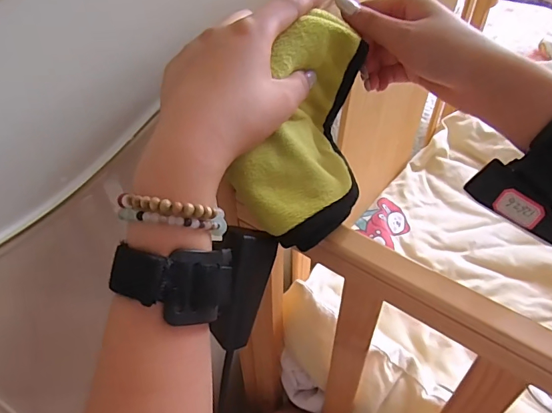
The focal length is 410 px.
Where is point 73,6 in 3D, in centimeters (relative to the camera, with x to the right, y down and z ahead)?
(-11.5, -11.4, 23.5)

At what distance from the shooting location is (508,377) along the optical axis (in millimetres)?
237

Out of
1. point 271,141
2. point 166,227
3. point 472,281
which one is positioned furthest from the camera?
point 472,281

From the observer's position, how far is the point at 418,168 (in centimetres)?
73.0

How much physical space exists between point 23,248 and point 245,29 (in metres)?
0.186

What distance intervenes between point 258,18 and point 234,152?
0.265ft

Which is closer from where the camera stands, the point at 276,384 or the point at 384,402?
the point at 384,402

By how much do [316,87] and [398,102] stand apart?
305 mm

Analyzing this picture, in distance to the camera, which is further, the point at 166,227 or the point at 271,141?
the point at 271,141

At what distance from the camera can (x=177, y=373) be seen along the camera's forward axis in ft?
0.658

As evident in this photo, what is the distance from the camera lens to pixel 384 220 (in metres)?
0.638

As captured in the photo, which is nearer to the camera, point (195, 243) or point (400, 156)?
point (195, 243)

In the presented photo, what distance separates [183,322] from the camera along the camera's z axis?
0.654 feet

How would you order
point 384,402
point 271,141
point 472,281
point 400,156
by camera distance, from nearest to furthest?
point 271,141
point 384,402
point 472,281
point 400,156

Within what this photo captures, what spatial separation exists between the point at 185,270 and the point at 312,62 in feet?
0.537

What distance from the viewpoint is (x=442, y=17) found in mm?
266

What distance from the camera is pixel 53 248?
0.886 feet

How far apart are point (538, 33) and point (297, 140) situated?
109.5 cm

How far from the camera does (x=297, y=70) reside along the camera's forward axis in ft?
0.874

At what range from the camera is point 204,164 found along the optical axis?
203 millimetres

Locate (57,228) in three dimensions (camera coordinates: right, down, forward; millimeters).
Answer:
(-139, 14, 265)

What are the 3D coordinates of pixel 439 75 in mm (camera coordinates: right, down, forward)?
(111, -89, 277)

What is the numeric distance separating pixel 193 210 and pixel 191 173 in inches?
0.71
